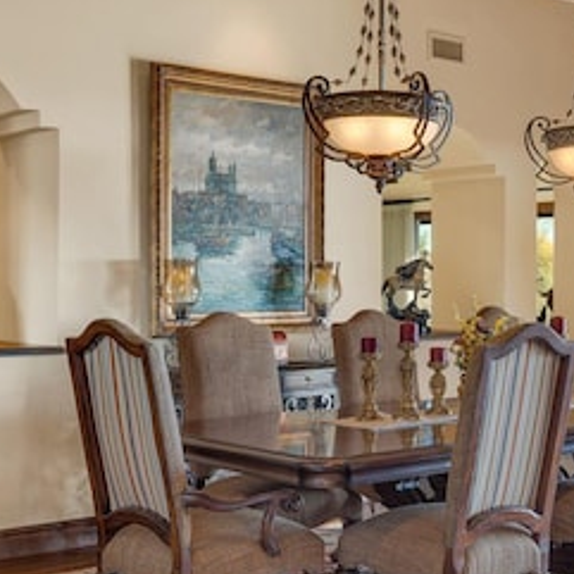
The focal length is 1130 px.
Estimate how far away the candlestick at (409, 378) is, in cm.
428.5
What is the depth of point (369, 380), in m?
4.105
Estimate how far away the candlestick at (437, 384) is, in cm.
434.4
